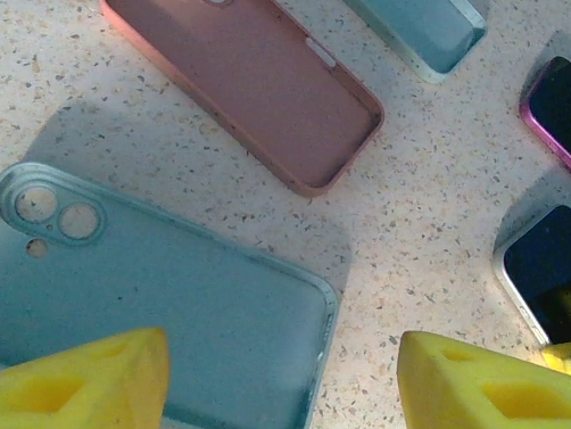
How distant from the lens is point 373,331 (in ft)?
0.699

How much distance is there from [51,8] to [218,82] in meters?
0.086

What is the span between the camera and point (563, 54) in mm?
330

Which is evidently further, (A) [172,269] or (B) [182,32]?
(B) [182,32]

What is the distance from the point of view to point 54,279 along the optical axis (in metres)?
0.172

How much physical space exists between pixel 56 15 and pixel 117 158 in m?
0.079

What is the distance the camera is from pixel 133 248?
7.31 inches

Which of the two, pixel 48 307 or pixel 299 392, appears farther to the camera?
pixel 299 392

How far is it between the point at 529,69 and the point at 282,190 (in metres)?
0.217

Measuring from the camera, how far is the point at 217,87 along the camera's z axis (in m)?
0.220

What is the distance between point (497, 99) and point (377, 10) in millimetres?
99

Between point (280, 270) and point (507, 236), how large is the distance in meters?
0.142

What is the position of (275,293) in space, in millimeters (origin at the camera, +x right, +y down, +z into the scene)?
(-4, 35, 201)

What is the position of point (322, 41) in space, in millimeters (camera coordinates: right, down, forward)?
(22, -101, 254)

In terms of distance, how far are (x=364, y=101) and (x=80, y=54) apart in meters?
0.149

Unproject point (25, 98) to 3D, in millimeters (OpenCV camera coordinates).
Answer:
(-114, -51, 188)

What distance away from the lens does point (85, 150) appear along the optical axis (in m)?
0.191

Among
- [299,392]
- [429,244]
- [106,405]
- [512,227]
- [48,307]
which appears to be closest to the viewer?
[106,405]

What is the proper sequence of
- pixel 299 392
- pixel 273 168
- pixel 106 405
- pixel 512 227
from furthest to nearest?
pixel 512 227, pixel 273 168, pixel 299 392, pixel 106 405

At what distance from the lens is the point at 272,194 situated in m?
0.216

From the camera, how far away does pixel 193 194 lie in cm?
20.2

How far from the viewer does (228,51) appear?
22.8cm

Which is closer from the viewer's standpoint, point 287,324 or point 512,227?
point 287,324
